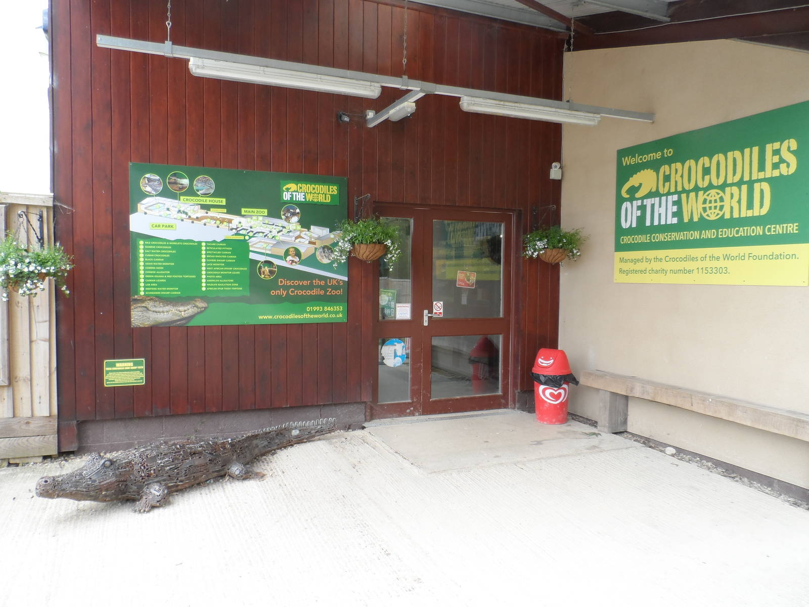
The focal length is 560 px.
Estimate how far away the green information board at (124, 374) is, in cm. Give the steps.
Edges: (103, 373), (145, 372)
Real size ≈ 34.2 cm
Size in the image = √((145 - 103)² + (373 - 372)²) = 42 px
Distance = focal length × real size / size in the image = 560 × 34.2 / 42 = 456.0 cm
